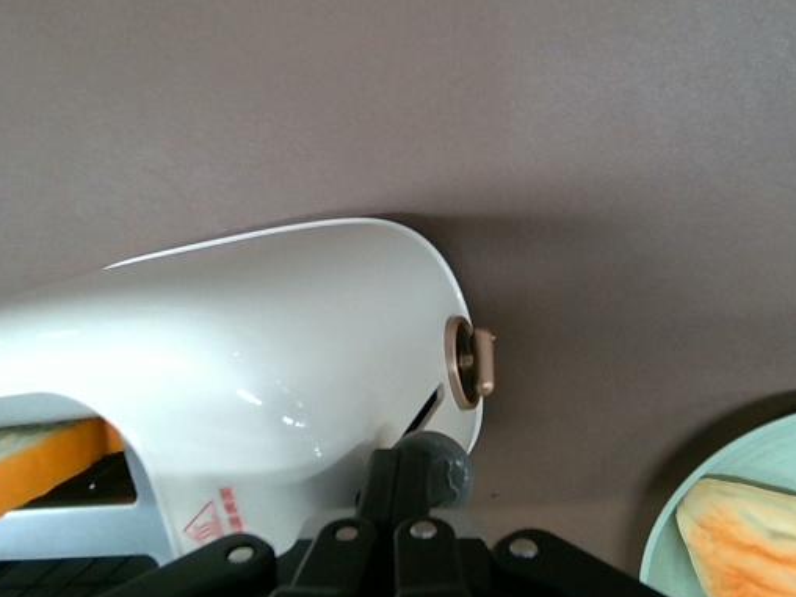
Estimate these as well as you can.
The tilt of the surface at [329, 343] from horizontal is 85 deg.
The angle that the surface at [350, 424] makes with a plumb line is 12 deg.
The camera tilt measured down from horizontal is 67 deg.
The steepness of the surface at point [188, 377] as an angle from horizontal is 23 deg.
